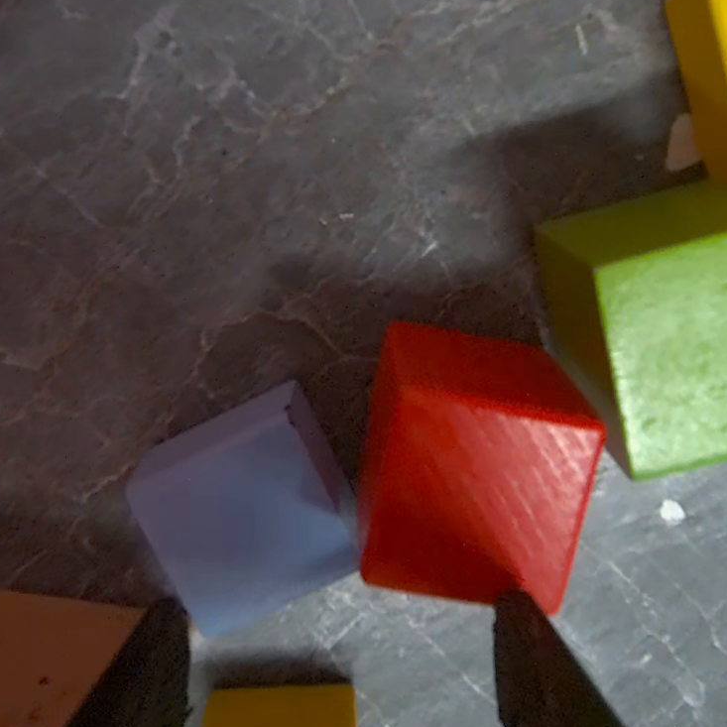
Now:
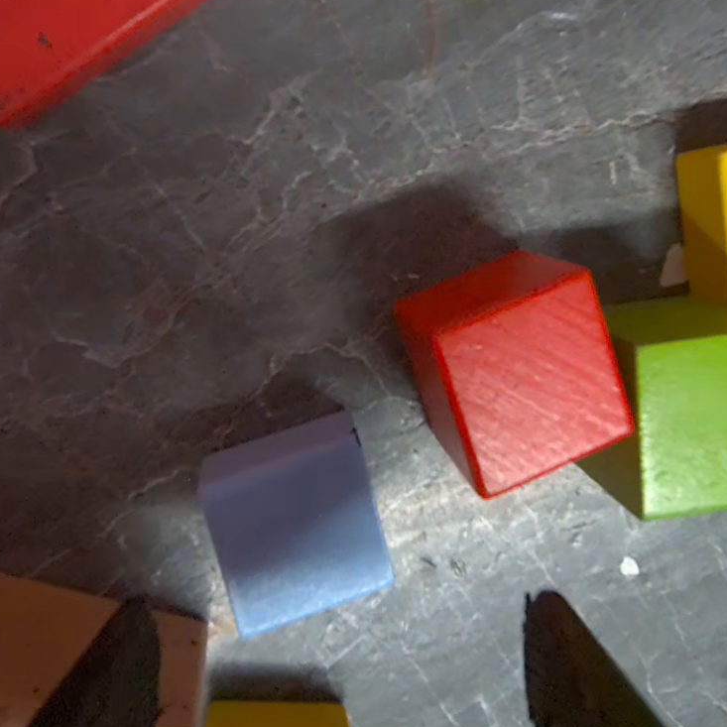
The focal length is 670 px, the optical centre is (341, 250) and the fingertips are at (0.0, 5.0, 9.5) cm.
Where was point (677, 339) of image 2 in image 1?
[650, 250]
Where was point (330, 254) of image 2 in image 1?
[243, 207]
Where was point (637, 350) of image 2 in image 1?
[595, 273]
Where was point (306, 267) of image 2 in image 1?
[219, 227]
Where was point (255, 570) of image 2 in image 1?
[204, 567]
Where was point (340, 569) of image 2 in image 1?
[298, 559]
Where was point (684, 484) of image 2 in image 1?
[683, 431]
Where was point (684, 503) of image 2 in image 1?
[686, 454]
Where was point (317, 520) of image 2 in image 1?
[264, 508]
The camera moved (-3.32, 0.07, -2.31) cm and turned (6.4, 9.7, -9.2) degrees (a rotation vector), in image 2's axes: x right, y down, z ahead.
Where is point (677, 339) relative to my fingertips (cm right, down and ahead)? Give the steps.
In image 1: (650, 250)
Lens distortion: small
Corrected for the turn = (650, 250) rotated by (-6.4, -9.7, 9.2) degrees = (514, 361)
Disparity in x = 514 − 677 = -163 px
Pixels from centre = 514 − 341 = 173 px
Depth = (focal length × move right − pixels from centre × move ahead) ÷ disparity = (670 × (-3.32) − 173 × (-2.31)) ÷ (-163) = (-2224.4 − (-399.63)) ÷ (-163) = -1824.77 ÷ (-163) = 11.2 cm
Right of the camera = (x − centre x) × depth ÷ focal length = (677 − 341) × 11.2 ÷ 670 = 5.6 cm
Down from the camera = (y − centre y) × depth ÷ focal length = (339 − 250) × 11.2 ÷ 670 = 1.5 cm
From the fingertips = (right, down, depth) − fingertips = (5.6, 1.5, 11.2) − (0.0, 5.0, 9.5) = (5.6, -3.5, 1.7) cm
Between the fingers? no
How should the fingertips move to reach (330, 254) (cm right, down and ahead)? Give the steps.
In image 1: (243, 207)
Lens distortion: small
Corrected for the turn = (243, 207) rotated by (-6.4, -9.7, 9.2) degrees = (126, 257)
Disparity in x = 126 − 330 = -204 px
Pixels from centre = 126 − 341 = -215 px
Depth = (focal length × move right − pixels from centre × move ahead) ÷ disparity = (670 × (-3.32) − (-215) × (-2.31)) ÷ (-204) = (-2224.4 − 496.65) ÷ (-204) = -2721.05 ÷ (-204) = 13.3 cm
Right of the camera = (x − centre x) × depth ÷ focal length = (330 − 341) × 13.3 ÷ 670 = -0.2 cm
Down from the camera = (y − centre y) × depth ÷ focal length = (254 − 250) × 13.3 ÷ 670 = 0.1 cm
From the fingertips = (right, down, depth) − fingertips = (-0.2, 0.1, 13.3) − (0.0, 5.0, 9.5) = (-0.2, -4.9, 3.8) cm
Between the fingers? no
